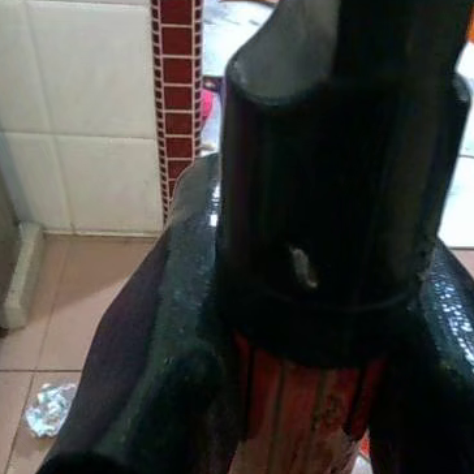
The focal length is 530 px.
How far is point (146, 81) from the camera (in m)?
0.861
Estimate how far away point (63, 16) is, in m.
0.790
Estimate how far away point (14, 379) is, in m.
0.861
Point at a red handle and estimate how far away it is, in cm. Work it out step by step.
Position in the image: (298, 444)
Endpoints: (249, 416), (367, 426)
Span in pixels = √((367 − 249)² + (426 − 416)²) = 118 px
True span ≈ 1.6 cm
Depth = focal length × true span ÷ span in pixels = 530 × 1.6 ÷ 118 = 7.2 cm
